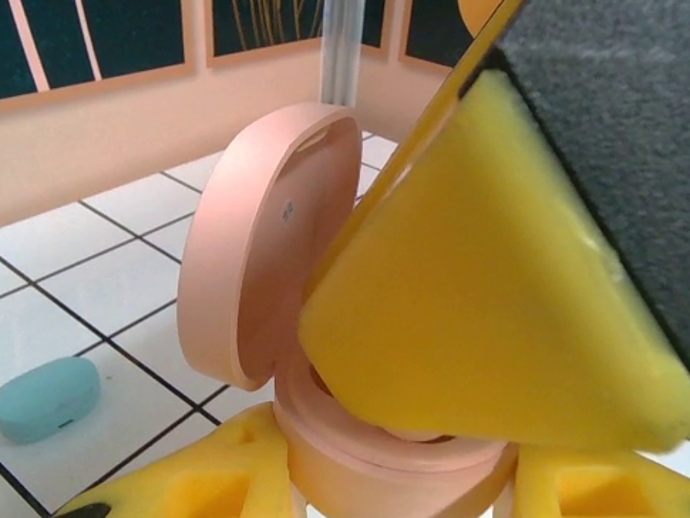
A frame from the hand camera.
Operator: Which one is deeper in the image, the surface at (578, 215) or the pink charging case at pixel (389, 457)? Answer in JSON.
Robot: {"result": "pink charging case at pixel (389, 457)"}
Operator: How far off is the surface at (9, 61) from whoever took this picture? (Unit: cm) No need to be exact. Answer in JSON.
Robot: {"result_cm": 50}
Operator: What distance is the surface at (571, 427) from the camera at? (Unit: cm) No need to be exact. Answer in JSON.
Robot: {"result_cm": 5}
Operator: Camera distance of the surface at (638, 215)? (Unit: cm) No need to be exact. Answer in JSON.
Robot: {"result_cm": 4}
